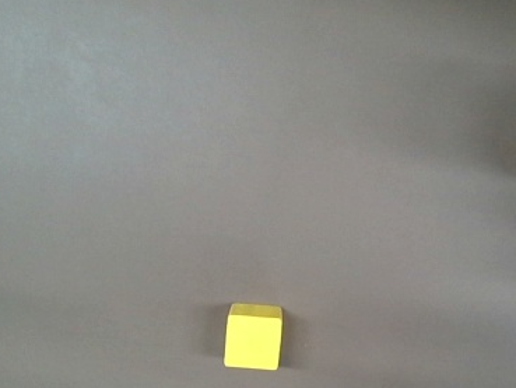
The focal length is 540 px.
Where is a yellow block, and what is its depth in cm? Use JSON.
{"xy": [253, 325], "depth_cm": 48.9}
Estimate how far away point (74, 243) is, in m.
0.53
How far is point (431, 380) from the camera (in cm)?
54.9
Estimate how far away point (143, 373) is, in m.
0.55
